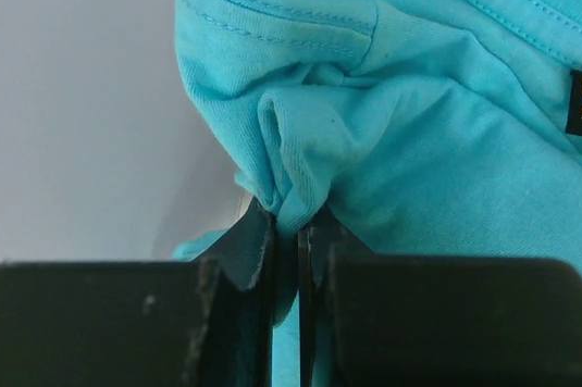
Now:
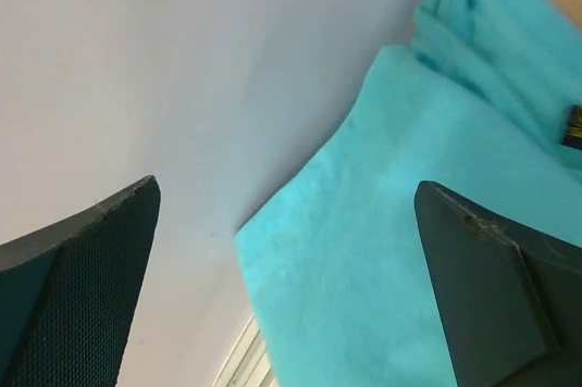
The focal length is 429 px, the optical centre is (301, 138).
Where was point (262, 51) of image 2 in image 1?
[73, 20]
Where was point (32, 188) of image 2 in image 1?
out of view
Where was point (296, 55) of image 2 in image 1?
[135, 15]
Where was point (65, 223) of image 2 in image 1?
on the gripper
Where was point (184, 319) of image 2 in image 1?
hidden
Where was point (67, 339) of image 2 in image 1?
on the gripper
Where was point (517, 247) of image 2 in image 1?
on the gripper
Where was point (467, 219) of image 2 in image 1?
on the gripper
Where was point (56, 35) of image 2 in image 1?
out of view
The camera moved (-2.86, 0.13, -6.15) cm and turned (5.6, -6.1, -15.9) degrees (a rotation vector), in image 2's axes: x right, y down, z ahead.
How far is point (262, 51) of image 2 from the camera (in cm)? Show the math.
Same point in image 1: (73, 20)
Lens distortion: small
Without the rotation = (73, 20) rotated by (-5.6, 6.1, 15.9) degrees = (165, 20)
Disparity in x = 165 − 262 = -97 px
Pixels from centre = 165 − 301 = -136 px
Depth = (focal length × move right − pixels from centre × move ahead) / disparity = (429 × (-2.86) − (-136) × (-6.15)) / (-97) = (-1226.94 − 836.4) / (-97) = -2063.34 / (-97) = 21.3 cm
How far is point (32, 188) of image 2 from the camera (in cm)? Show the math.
Same point in image 1: out of view, so can't triangulate
Depth by eye ≈ 17.1 cm
